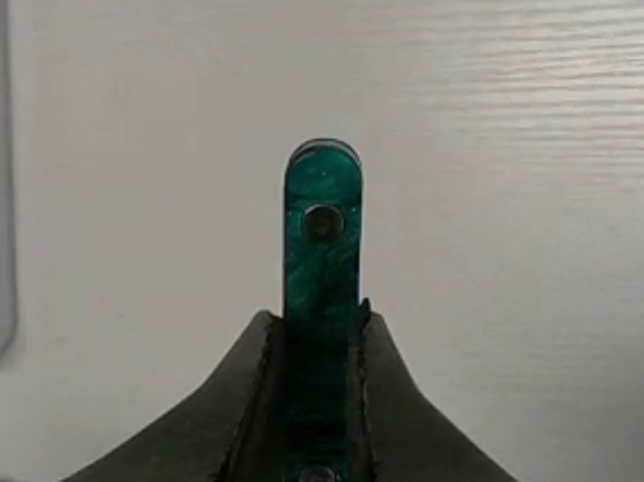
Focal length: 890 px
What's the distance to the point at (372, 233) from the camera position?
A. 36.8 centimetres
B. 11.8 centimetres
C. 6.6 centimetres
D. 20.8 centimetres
A
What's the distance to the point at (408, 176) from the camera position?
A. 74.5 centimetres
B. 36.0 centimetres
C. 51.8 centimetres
B
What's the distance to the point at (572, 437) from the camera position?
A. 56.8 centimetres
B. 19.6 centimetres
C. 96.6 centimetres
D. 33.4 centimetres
D
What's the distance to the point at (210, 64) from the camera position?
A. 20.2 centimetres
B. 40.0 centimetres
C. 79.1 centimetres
B
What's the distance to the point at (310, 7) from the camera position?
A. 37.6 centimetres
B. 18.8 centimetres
A
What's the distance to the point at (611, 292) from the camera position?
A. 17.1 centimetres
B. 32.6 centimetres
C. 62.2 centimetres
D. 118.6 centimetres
B
